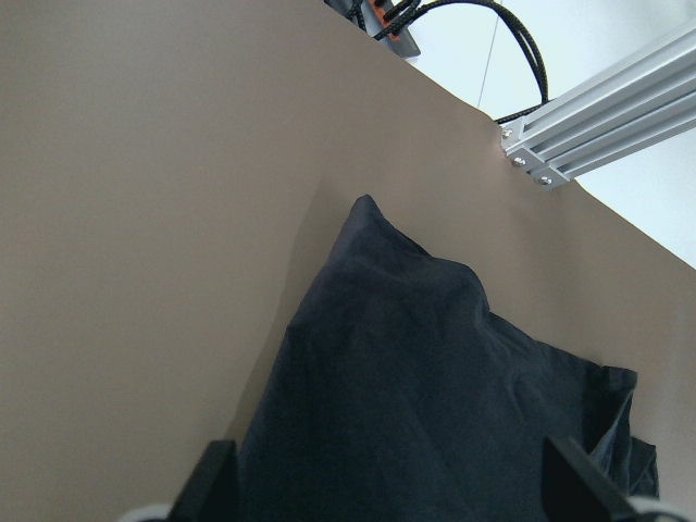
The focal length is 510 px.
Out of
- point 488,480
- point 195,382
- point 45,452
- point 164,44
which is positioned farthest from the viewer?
point 488,480

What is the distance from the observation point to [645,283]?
46.8cm

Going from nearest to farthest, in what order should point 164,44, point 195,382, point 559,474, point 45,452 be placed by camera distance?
point 559,474 → point 45,452 → point 195,382 → point 164,44

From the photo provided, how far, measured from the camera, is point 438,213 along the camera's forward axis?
36.1 centimetres

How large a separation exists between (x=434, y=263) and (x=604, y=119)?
152mm

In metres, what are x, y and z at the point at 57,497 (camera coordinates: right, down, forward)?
(-0.122, 0.098, 0.211)

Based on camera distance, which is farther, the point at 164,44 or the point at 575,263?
the point at 575,263

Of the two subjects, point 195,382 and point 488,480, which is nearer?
point 195,382

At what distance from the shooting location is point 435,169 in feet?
1.203

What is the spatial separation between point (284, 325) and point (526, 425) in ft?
0.610

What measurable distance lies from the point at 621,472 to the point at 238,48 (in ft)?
1.323

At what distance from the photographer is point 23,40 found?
253 mm

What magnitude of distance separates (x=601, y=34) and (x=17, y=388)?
75.3 centimetres

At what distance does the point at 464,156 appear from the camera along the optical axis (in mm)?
382

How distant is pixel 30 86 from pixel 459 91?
35.8cm

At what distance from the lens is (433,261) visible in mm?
348

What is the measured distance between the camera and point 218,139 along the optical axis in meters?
0.292

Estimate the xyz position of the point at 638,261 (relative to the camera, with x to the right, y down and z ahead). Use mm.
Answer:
(269, -2, 468)

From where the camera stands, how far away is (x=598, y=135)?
357 millimetres

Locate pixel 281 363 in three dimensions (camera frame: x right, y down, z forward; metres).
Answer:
(-0.037, 0.055, 0.277)

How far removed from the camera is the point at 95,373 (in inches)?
9.15

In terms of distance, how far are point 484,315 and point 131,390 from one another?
0.764 feet

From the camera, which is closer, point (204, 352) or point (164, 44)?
point (204, 352)
